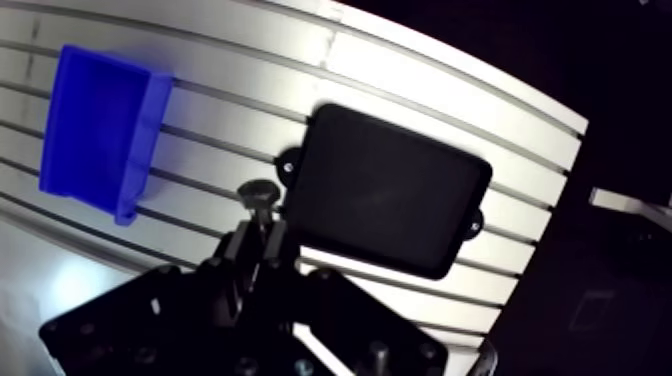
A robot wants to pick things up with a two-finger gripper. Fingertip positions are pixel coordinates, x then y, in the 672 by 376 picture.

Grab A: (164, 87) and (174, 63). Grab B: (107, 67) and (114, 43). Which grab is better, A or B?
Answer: B

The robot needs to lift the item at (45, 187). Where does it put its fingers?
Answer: [[114, 72], [122, 44]]

